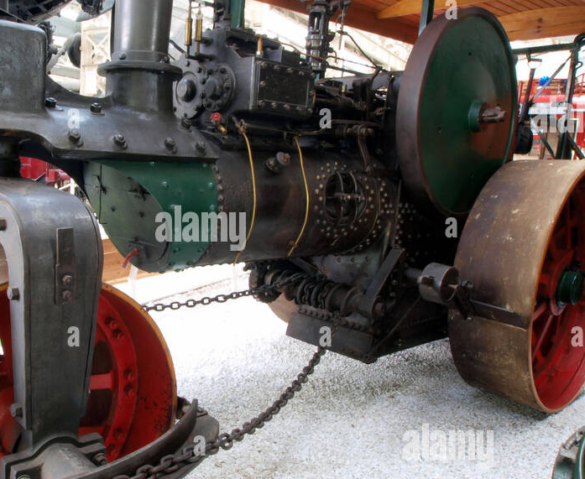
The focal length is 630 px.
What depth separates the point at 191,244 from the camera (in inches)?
94.6

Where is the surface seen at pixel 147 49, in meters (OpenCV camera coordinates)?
(-0.52, -0.68, 2.23)

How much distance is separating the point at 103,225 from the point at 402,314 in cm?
165

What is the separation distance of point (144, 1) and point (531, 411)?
284cm

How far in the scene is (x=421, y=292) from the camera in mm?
2909

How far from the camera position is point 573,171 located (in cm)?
317

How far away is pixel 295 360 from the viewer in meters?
3.95

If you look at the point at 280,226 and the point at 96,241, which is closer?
the point at 96,241

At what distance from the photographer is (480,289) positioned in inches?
120

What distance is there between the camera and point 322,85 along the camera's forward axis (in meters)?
3.00

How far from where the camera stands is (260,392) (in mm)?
3406

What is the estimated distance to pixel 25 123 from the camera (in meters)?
1.73

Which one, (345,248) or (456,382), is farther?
(456,382)

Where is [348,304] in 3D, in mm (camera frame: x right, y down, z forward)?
(273, 330, 3243)

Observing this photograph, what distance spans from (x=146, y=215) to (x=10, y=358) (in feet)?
2.34

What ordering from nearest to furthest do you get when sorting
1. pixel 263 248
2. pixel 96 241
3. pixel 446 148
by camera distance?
1. pixel 96 241
2. pixel 263 248
3. pixel 446 148

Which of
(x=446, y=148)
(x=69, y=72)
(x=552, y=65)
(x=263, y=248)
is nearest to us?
(x=263, y=248)

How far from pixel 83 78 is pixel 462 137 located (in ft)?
38.0

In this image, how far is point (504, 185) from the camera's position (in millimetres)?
3268

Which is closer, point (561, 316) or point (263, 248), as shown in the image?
point (263, 248)

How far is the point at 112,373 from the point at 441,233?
214 cm

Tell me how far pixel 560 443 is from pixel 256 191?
1.97m

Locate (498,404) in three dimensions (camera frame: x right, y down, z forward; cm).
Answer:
(111, 91, 361)
